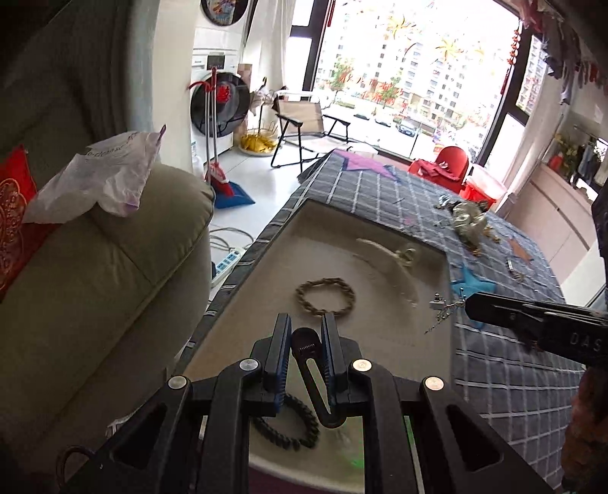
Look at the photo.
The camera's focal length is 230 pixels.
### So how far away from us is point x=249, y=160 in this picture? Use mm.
1719 mm

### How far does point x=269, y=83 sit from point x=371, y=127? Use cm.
99.9 cm

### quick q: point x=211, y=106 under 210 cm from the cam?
yes

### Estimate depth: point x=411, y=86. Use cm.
146.7 cm

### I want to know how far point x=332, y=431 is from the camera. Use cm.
14.8 cm

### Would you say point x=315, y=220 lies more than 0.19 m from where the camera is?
yes

